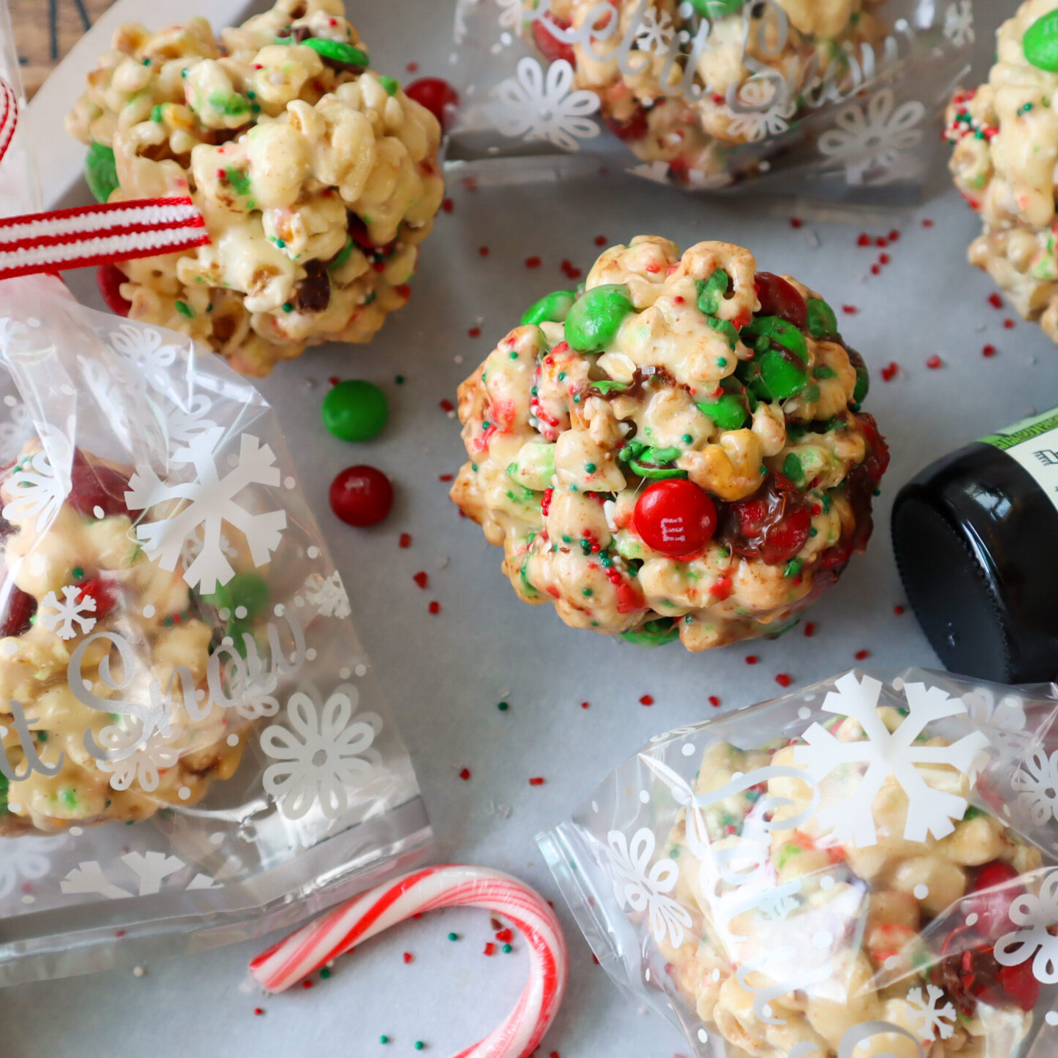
(1) what is distance between the candy cane at (430, 898) and the snowflake printed bag at (991, 878)
a: 0.222 metres
b: 0.112 metres
Solution: b
(2) For a two-finger grasp, how wide is the white chocolate coated popcorn ball at (673, 447)?
a: 0.072 metres
b: 0.037 metres
c: 0.019 metres
Solution: a
(3) what depth is the white chocolate coated popcorn ball at (673, 447) at
a: 0.494 metres
b: 0.166 metres
c: 0.096 metres
d: 0.286 metres
Solution: d
